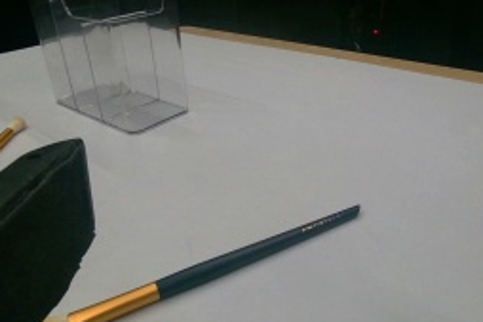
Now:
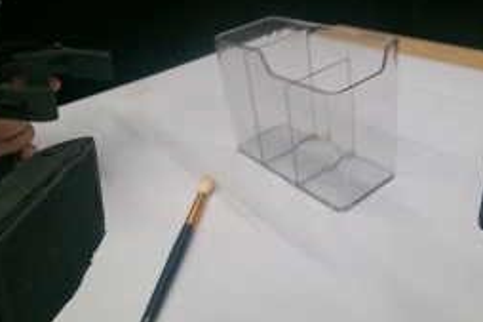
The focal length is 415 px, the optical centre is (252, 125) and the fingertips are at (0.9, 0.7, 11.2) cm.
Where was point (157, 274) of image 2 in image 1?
out of view
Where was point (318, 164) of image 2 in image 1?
[124, 107]
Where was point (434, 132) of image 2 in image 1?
[233, 87]
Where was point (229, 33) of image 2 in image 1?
out of view
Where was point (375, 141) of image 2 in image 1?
[175, 91]
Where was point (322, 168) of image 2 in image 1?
[127, 109]
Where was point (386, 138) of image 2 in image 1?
[180, 86]
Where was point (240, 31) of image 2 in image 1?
out of view
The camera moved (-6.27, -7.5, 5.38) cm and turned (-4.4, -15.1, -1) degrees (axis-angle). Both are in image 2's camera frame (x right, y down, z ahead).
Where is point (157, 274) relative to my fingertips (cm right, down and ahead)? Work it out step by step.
In image 1: out of view, so can't triangulate
Depth by eye ≈ 24.7 cm
Right of the camera = (x - centre x) * depth / focal length = (157 - 252) * 24.7 / 415 = -5.7 cm
Down from the camera = (y - centre y) * depth / focal length = (274 - 125) * 24.7 / 415 = 8.9 cm
From the fingertips = (right, down, depth) - fingertips = (-5.7, 8.9, 24.7) - (0.9, 0.7, 11.2) = (-6.6, 8.2, 13.5) cm
Would closing now pinch that exact spot? no
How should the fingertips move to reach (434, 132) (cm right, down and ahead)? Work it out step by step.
In image 1: (233, 87)
Lens distortion: small
With the camera's turn undone = (233, 87) rotated by (4.4, 15.1, 1) degrees = (345, 54)
Disparity in x = 345 - 434 = -89 px
Pixels from centre = 345 - 252 = 93 px
Depth = (focal length * move right - pixels from centre * move ahead) / disparity = (415 * (-6.27) - 93 * 5.38) / (-89) = (-2602.05 - 500.34) / (-89) = -3102.39 / (-89) = 34.9 cm
Right of the camera = (x - centre x) * depth / focal length = (434 - 252) * 34.9 / 415 = 15.3 cm
Down from the camera = (y - centre y) * depth / focal length = (132 - 125) * 34.9 / 415 = 0.6 cm
From the fingertips = (right, down, depth) - fingertips = (15.3, 0.6, 34.9) - (0.9, 0.7, 11.2) = (14.4, -0.1, 23.7) cm
Would closing now pinch that exact spot? no
